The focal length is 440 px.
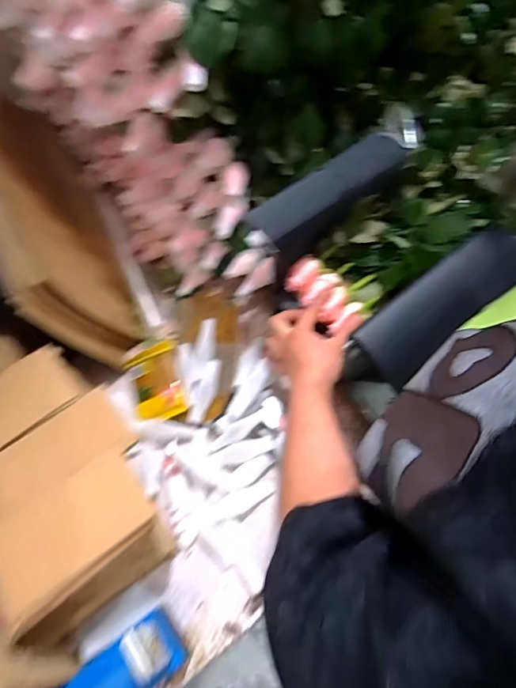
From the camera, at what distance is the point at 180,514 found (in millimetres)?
554

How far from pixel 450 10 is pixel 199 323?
0.589 metres

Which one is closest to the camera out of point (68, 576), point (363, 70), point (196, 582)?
point (68, 576)

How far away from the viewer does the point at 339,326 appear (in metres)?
0.527

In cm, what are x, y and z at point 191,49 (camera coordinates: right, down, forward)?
(-7.3, -32.6, 48.5)

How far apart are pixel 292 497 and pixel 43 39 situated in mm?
569

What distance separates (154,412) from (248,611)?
27.0 centimetres

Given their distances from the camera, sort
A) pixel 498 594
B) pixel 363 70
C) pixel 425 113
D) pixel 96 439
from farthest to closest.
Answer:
pixel 425 113 → pixel 363 70 → pixel 96 439 → pixel 498 594

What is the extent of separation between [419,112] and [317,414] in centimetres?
51.2

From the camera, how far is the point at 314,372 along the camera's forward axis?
0.486 meters

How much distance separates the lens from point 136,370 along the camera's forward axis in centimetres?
63.3

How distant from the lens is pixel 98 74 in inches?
20.31

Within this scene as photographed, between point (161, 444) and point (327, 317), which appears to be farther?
point (161, 444)

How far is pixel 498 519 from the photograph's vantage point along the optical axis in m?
0.167

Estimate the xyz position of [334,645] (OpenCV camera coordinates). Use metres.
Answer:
(0.036, 0.144, 0.209)

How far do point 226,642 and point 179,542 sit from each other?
0.395 ft

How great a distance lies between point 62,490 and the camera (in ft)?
1.387

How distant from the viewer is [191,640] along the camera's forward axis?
498 mm

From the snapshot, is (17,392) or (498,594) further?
(17,392)

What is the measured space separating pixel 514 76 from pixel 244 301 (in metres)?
0.538

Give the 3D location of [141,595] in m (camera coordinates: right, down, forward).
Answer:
(-0.141, 0.303, 0.530)

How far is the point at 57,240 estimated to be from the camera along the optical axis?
2.129ft

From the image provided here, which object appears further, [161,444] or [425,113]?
[425,113]
